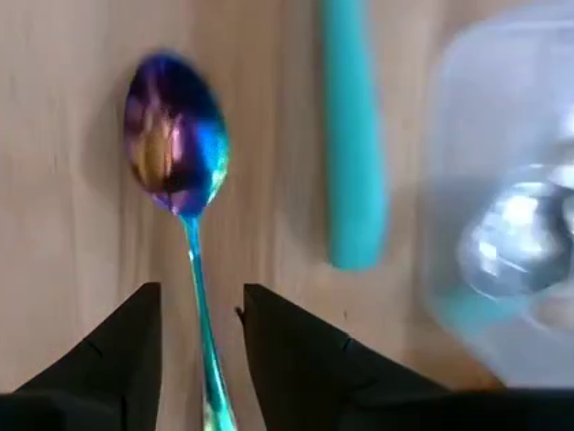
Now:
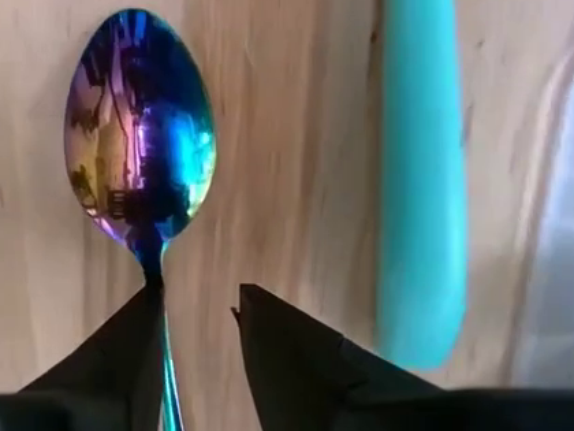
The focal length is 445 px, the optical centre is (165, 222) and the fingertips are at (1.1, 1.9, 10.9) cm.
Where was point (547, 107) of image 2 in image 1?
[421, 87]
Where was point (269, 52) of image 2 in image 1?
[248, 51]
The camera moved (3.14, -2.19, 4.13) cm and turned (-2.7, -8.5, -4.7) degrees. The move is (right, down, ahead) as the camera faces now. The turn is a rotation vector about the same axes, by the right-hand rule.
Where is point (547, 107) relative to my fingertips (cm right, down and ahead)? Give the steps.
Same point in image 1: (421, 87)
Lens distortion: small
Without the rotation = (421, 87) rotated by (2.7, 8.5, 4.7) degrees = (536, 75)
Shift in y = 75 - 107 = -32 px
Pixels from centre = 75 - 222 = -147 px
Depth = (focal length · move down - pixels from centre · move ahead) / shift = (445 · (-2.19) - (-147) · 4.13) / (-32) = (-974.55 - (-607.11)) / (-32) = -367.44 / (-32) = 11.5 cm
Right of the camera = (x - centre x) · depth / focal length = (547 - 165) · 11.5 / 445 = 9.9 cm
Down from the camera = (y - centre y) · depth / focal length = (107 - 222) · 11.5 / 445 = -3.0 cm
Offset = (right, down, depth) - fingertips = (9.9, -3.0, 11.5) - (1.1, 1.9, 10.9) = (8.8, -4.9, 0.6) cm
Would closing now pinch that exact spot? no
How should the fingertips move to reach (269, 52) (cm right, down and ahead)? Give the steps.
Same point in image 1: (248, 51)
Lens distortion: small
Without the rotation = (248, 51) rotated by (2.7, 8.5, 4.7) degrees = (337, 29)
Shift in x = 337 - 269 = 68 px
Pixels from centre = 337 - 165 = 172 px
Depth = (focal length · move right - pixels from centre · move ahead) / shift = (445 · 3.14 - 172 · 4.13) / 68 = (1397.3 - 710.36) / 68 = 686.94 / 68 = 10.1 cm
Right of the camera = (x - centre x) · depth / focal length = (269 - 165) · 10.1 / 445 = 2.4 cm
Down from the camera = (y - centre y) · depth / focal length = (52 - 222) · 10.1 / 445 = -3.9 cm
Offset = (right, down, depth) - fingertips = (2.4, -3.9, 10.1) - (1.1, 1.9, 10.9) = (1.3, -5.8, -0.8) cm
Would closing now pinch that exact spot? no
